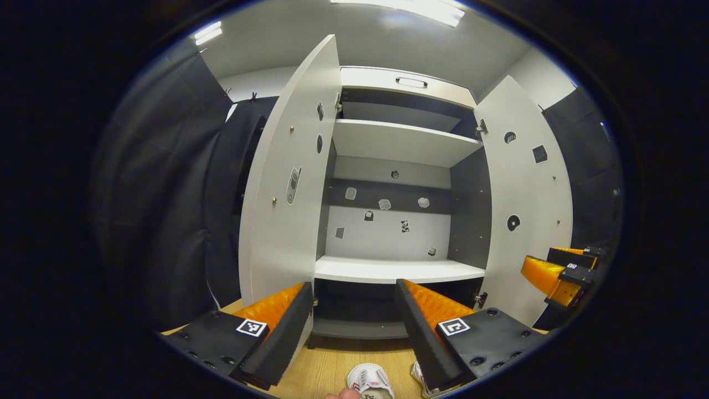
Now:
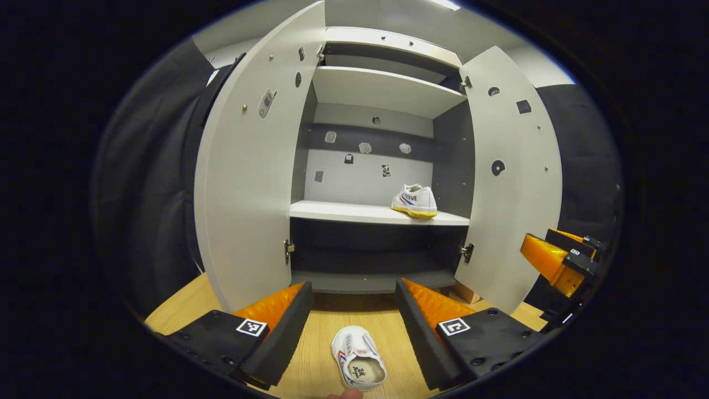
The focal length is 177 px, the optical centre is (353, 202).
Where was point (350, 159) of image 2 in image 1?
[370, 216]
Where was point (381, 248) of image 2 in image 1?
hidden
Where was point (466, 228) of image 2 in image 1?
[481, 279]
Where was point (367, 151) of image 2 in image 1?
[387, 208]
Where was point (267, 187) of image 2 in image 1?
[297, 262]
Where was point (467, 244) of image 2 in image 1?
[482, 292]
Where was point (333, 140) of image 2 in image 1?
[353, 197]
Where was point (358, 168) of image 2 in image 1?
[377, 224]
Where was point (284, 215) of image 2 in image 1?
[310, 275]
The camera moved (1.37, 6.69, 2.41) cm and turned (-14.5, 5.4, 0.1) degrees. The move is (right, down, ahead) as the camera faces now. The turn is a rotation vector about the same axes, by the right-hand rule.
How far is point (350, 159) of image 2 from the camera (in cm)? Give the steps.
Match in image 1: (370, 216)
Lens distortion: too large to triangulate
Estimated depth ≈ 64.5 cm
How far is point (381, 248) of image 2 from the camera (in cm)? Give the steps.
Match in image 1: hidden, so can't triangulate
Estimated depth ≈ 64.5 cm
